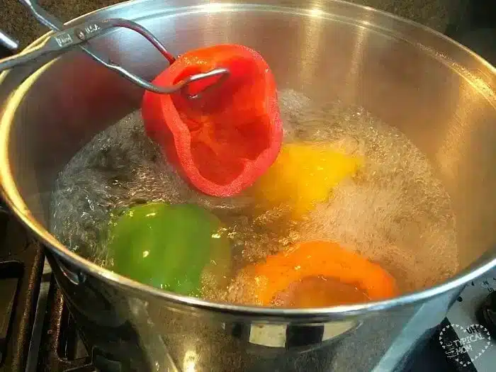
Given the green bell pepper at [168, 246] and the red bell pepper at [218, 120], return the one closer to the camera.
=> green bell pepper
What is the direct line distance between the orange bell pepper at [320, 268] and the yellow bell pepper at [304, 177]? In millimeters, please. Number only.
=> 82
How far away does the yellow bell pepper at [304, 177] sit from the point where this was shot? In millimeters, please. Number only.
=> 534
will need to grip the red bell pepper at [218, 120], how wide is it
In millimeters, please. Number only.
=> 87
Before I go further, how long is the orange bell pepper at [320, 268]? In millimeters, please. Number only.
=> 85
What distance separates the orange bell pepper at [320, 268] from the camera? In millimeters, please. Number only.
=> 472
